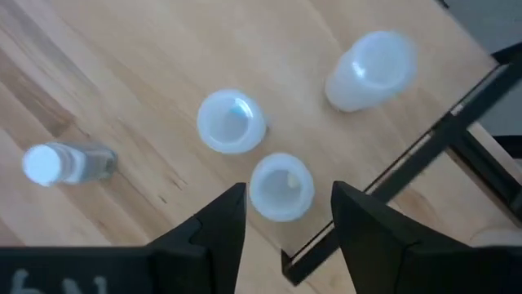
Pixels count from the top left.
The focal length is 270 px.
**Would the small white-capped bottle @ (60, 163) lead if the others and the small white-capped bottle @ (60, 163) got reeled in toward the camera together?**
No

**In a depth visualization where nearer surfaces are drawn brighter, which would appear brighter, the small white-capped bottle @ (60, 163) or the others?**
The others

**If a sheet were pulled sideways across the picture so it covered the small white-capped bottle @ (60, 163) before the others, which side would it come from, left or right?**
Left

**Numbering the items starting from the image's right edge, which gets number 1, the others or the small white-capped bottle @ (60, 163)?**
The others

